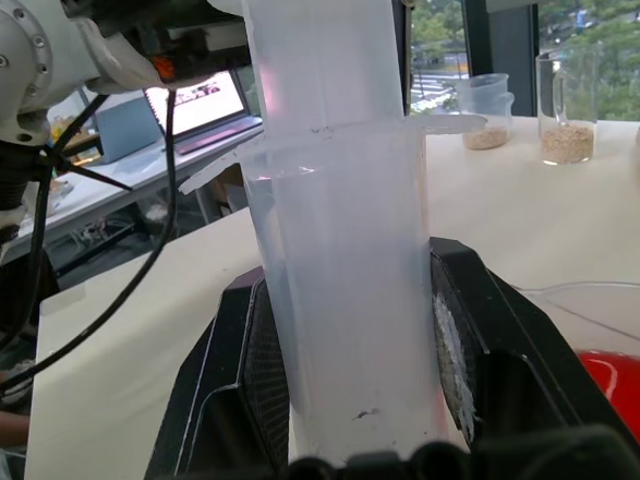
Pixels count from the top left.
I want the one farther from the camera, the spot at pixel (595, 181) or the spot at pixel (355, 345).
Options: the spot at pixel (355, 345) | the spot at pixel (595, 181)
the spot at pixel (595, 181)
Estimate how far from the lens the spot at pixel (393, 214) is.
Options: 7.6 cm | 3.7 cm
7.6 cm
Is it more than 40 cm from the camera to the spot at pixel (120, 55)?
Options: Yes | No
No
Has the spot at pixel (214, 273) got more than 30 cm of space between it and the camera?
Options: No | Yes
Yes
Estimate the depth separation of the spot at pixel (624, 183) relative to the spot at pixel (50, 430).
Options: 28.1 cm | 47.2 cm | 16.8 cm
16.8 cm
